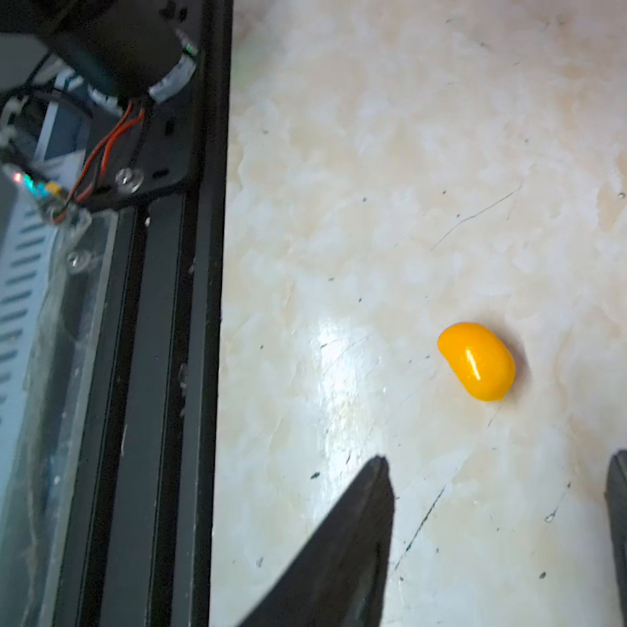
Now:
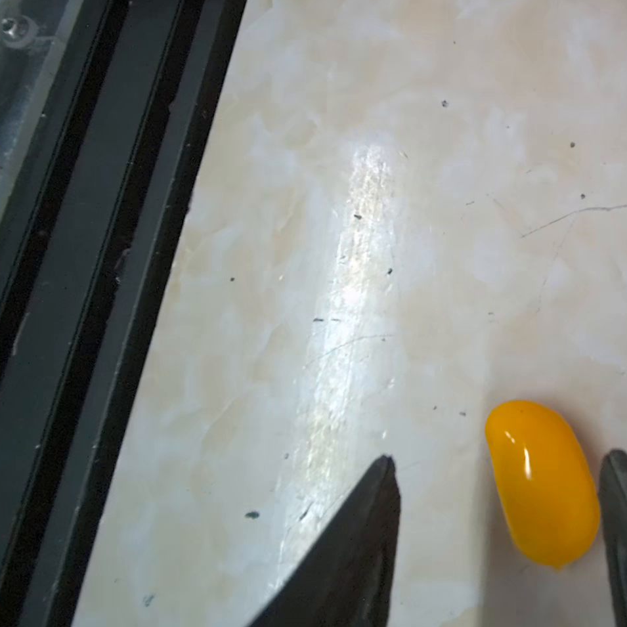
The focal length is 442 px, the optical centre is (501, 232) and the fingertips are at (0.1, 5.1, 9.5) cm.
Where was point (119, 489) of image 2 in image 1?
[220, 503]
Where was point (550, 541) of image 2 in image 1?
[492, 385]
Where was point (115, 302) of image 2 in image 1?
[185, 400]
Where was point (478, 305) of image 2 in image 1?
[418, 295]
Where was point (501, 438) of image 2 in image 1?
[451, 349]
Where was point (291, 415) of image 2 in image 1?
[322, 406]
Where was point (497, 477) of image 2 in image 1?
[454, 369]
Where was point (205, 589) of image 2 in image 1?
[297, 535]
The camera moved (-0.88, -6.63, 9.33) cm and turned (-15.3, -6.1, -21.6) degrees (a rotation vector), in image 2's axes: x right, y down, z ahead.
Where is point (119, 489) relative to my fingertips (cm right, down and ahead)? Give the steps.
Same point in image 1: (220, 503)
Lens distortion: small
Without the rotation = (220, 503) rotated by (15.3, 6.1, 21.6) degrees = (254, 259)
Parallax in y = 259 - 489 = -230 px
Pixels from centre = 259 - 232 = 27 px
Depth = (focal length · move down - pixels from centre · move ahead) / parallax = (442 · (-6.63) - 27 · 9.33) / (-230) = (-2930.46 - 251.91) / (-230) = -3182.37 / (-230) = 13.8 cm
Right of the camera ≈ -11.9 cm
Down from the camera ≈ 7.5 cm
Offset = (right, down, depth) - fingertips = (-11.9, 7.5, 13.8) - (0.1, 5.1, 9.5) = (-12.0, 2.4, 4.3) cm
Between the fingers? no
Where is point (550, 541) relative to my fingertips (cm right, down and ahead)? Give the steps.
Same point in image 1: (492, 385)
Lens distortion: small
Without the rotation = (492, 385) rotated by (15.3, 6.1, 21.6) degrees = (506, 259)
Parallax in y = 259 - 541 = -282 px
Pixels from centre = 259 - 232 = 27 px
Depth = (focal length · move down - pixels from centre · move ahead) / parallax = (442 · (-6.63) - 27 · 9.33) / (-282) = (-2930.46 - 251.91) / (-282) = -3182.37 / (-282) = 11.3 cm
Right of the camera ≈ 1.3 cm
Down from the camera ≈ 7.4 cm
Offset = (right, down, depth) - fingertips = (1.3, 7.4, 11.3) - (0.1, 5.1, 9.5) = (1.2, 2.3, 1.8) cm
Between the fingers? no
